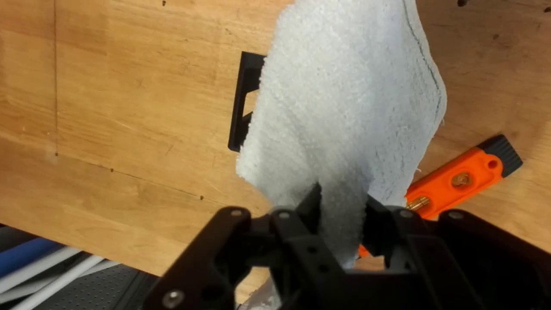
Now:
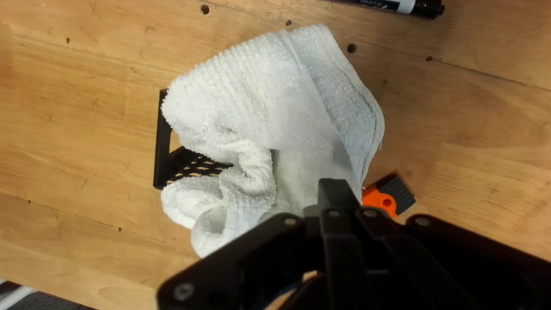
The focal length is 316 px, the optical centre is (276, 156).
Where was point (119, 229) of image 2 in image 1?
[201, 197]
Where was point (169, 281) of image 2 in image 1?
on the gripper
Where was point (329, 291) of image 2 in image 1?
on the gripper
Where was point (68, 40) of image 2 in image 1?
[164, 3]
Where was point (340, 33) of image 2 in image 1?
out of view
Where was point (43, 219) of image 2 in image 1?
[124, 187]
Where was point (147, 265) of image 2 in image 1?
hidden
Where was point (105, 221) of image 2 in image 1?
[187, 189]
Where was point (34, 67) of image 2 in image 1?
[127, 32]
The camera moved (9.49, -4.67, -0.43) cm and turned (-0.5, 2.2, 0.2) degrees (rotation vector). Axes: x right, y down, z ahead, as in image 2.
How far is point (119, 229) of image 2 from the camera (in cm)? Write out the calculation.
Match in image 1: (201, 197)
Lens distortion: small
Corrected for the turn = (201, 197) rotated by (0.5, -2.2, -0.2) degrees = (188, 195)
Parallax in x = 188 − 119 = 69 px
Pixels from centre = 188 − 276 = -88 px
Depth = (focal length × move right − pixels from centre × move ahead) ÷ parallax = (316 × 9.49 − (-88) × (-0.43)) ÷ 69 = (2998.84 − 37.84) ÷ 69 = 2961 ÷ 69 = 42.9 cm
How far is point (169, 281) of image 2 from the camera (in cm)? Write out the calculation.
Match in image 1: it moves with the camera, so can't triangulate
Estimated depth ≈ 9.0 cm
